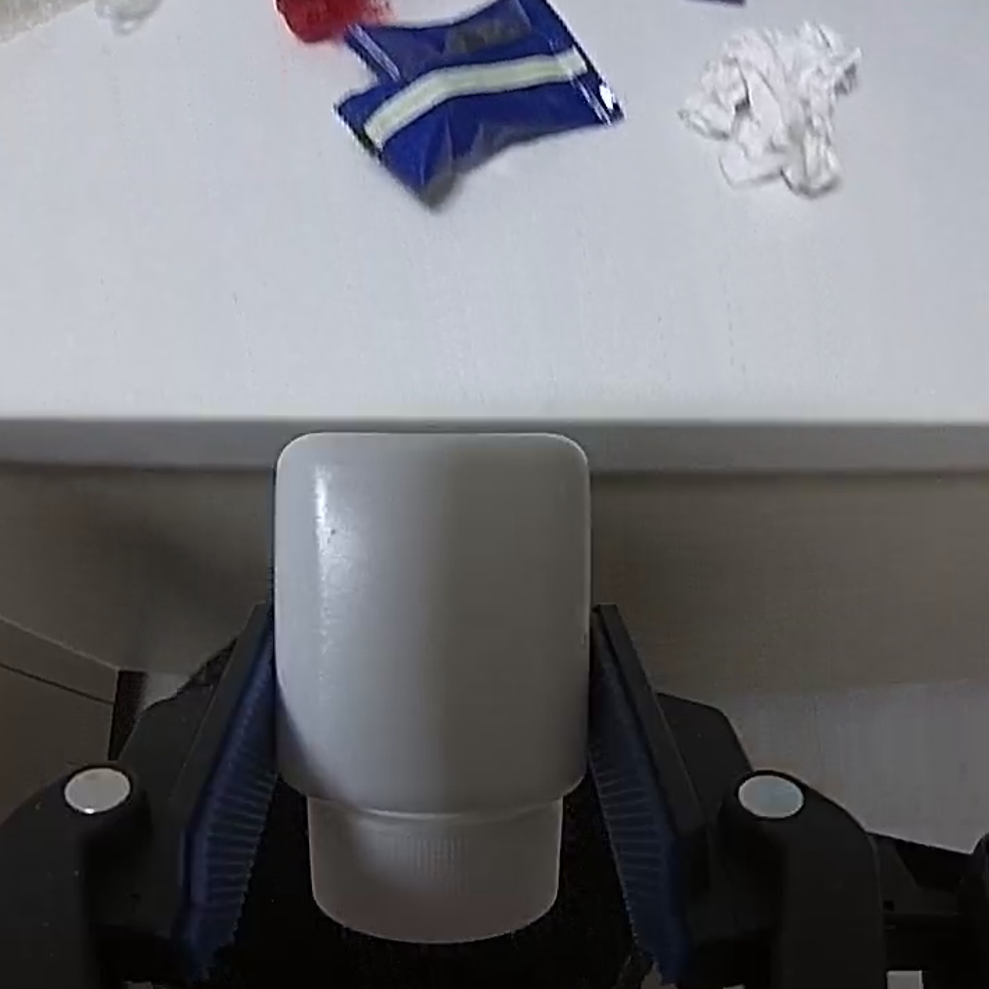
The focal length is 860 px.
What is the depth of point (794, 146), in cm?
25.7
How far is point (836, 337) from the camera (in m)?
0.24
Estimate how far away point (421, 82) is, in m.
0.26
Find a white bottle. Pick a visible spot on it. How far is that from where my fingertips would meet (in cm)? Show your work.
Where the fingertips would meet: at (452, 658), depth ~ 12.9 cm
White bottle: at (431, 628), depth ~ 10.0 cm
Ahead = object depth - fingertip depth = 10.0 - 12.9 = -2.9 cm
Right of the fingertips ~ -0.3 cm
Down from the fingertips ~ -1.2 cm
Distance = sqrt(ahead**2 + right**2 + down**2) = sqrt((-2.9)**2 + (-0.3)**2 + (-1.2)**2) = 3.2 cm
